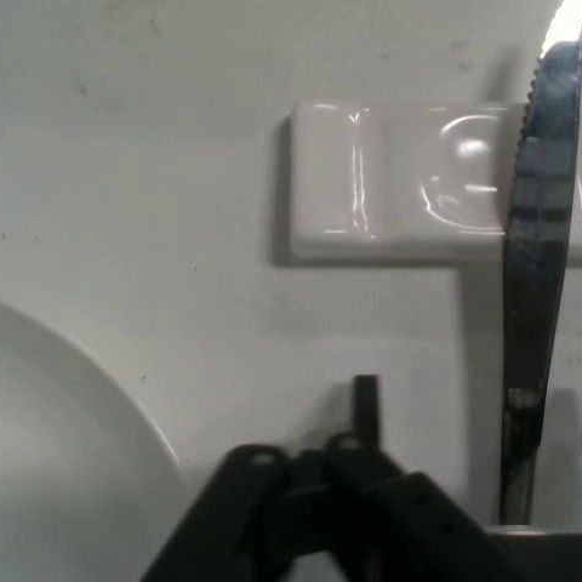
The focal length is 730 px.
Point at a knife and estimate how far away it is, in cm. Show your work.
Position in the image: (534, 230)
Endpoints: (503, 277), (562, 283)
Span in pixels = √((562 − 503)² + (283 − 277)²) = 59 px
Actual span ≈ 1.5 cm
Distance = focal length × actual span ÷ span in pixels = 730 × 1.5 ÷ 59 = 18.6 cm
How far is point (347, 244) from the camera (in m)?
0.18
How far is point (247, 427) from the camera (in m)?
0.19
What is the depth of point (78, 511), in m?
0.18
